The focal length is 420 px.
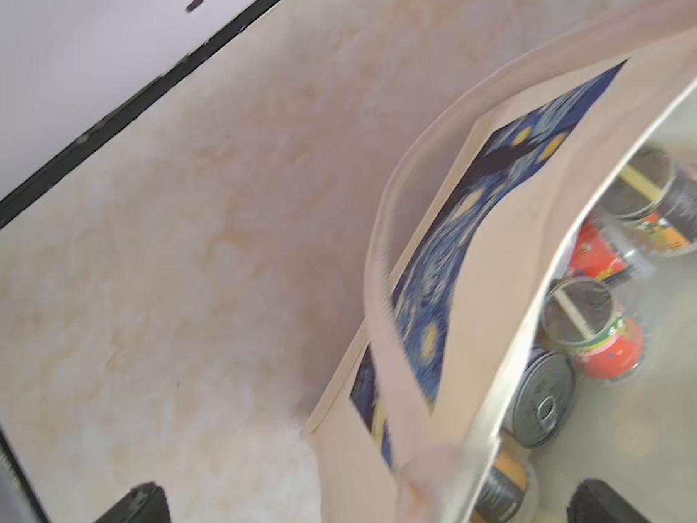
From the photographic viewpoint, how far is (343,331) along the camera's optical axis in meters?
0.428

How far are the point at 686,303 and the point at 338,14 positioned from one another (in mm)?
447

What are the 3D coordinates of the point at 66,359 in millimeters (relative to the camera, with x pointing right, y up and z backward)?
(-296, -97, -452)

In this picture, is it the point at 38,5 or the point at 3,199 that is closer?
the point at 38,5

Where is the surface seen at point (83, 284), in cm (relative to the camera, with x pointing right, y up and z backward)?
(-28.6, -2.4, -46.6)

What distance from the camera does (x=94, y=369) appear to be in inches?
17.58

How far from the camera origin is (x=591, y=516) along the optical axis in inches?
3.42

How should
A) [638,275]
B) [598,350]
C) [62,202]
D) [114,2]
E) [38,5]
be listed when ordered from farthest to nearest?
1. [62,202]
2. [114,2]
3. [38,5]
4. [638,275]
5. [598,350]

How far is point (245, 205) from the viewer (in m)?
0.467

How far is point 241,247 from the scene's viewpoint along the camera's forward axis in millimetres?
458

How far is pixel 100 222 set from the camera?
1.574 feet

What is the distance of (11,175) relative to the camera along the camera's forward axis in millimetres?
496

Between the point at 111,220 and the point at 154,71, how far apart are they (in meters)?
0.181

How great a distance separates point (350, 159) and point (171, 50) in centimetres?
25.9

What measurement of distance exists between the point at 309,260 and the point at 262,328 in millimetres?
83

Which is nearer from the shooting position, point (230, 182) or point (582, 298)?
point (582, 298)

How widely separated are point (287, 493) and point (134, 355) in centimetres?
20.6

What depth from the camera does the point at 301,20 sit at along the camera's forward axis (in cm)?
50.8

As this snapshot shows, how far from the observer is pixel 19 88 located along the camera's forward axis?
446 millimetres

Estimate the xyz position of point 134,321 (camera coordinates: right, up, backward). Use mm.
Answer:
(-225, -60, -453)

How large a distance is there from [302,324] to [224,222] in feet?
0.447

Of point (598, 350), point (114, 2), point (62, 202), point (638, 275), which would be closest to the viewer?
point (598, 350)

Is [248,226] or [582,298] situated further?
[248,226]
